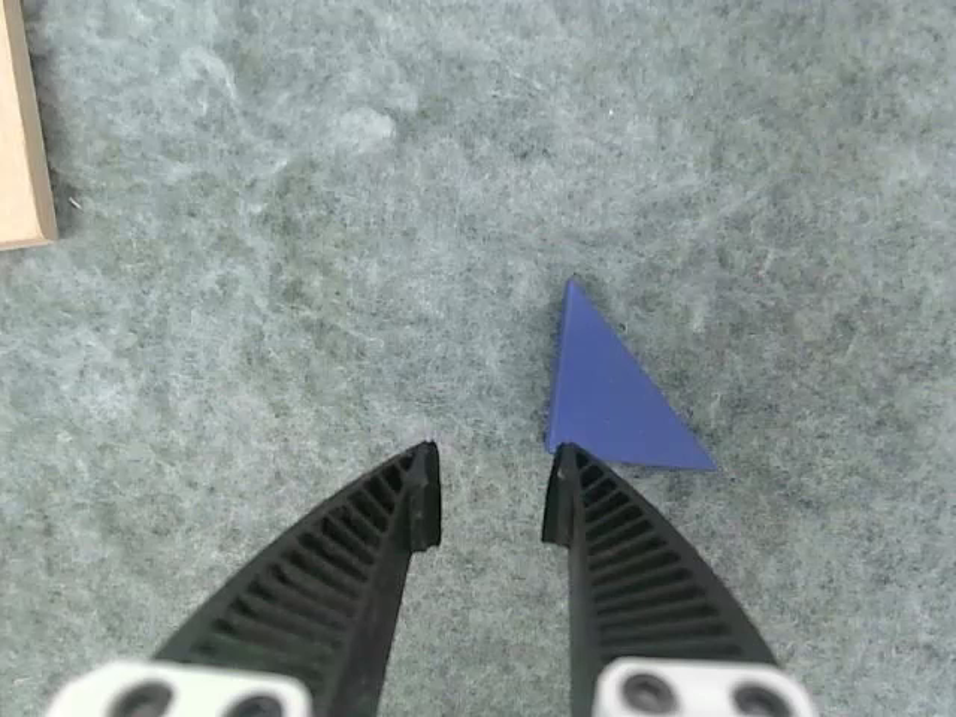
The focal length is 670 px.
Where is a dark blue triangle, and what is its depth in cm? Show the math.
Position in the image: (608, 410)
Edge pixels: (546, 447), (645, 372)
Size in the image = sqrt((645 - 546)^2 + (447 - 372)^2) = 124 px
Physical size ≈ 3.4 cm
Distance = focal length * physical size / size in the image = 670 * 3.4 / 124 = 18.4 cm
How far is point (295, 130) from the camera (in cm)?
18.0
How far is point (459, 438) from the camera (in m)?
0.187
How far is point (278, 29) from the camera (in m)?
0.179
